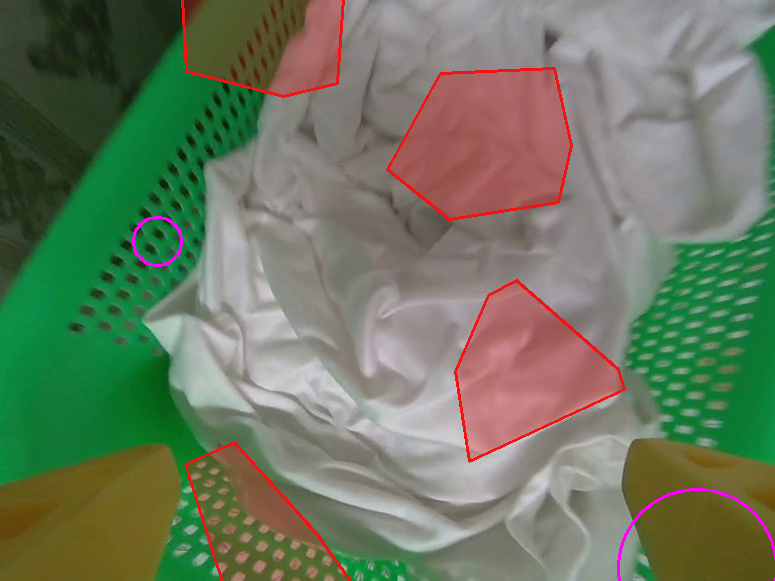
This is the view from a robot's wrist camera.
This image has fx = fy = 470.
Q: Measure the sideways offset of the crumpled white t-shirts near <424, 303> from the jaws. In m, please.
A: 0.010 metres to the right.
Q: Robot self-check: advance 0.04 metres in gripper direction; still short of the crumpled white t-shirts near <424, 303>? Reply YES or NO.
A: YES.
